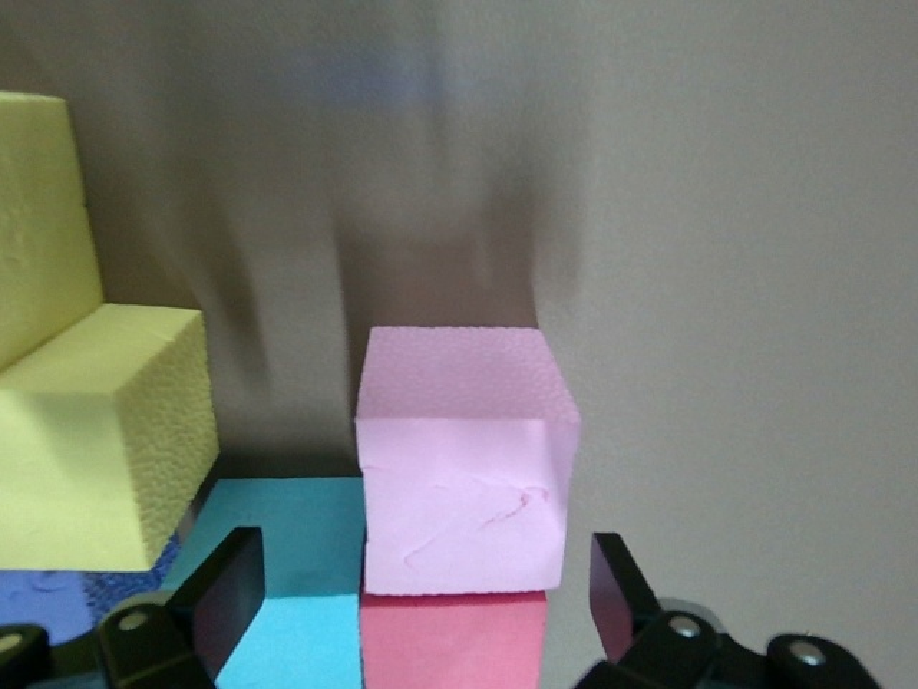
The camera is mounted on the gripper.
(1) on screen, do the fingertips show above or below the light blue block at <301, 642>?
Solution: In the photo, the fingertips are above the light blue block at <301, 642>.
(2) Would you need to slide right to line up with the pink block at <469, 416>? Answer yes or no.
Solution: yes
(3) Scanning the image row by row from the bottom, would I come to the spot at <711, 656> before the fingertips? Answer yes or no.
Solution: Yes.
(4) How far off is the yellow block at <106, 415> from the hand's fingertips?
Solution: About 3.7 inches straight-line.
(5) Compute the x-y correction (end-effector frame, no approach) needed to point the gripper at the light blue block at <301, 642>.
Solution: Go 1.6 inches left and 1.2 inches down.
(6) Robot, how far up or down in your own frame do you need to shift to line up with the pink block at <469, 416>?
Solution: 1.8 inches up relative to the gripper axis.
